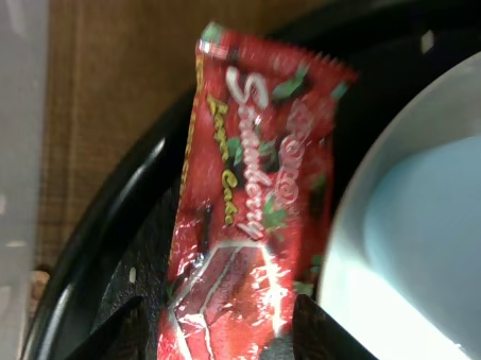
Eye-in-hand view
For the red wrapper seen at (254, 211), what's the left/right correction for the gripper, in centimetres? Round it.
1 to the right
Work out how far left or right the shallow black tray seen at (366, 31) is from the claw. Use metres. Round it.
0.05 to the right
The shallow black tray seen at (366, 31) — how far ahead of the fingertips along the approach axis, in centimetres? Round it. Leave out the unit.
6
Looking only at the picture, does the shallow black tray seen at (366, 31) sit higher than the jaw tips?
yes
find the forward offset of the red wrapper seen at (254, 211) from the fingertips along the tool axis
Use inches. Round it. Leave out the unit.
1
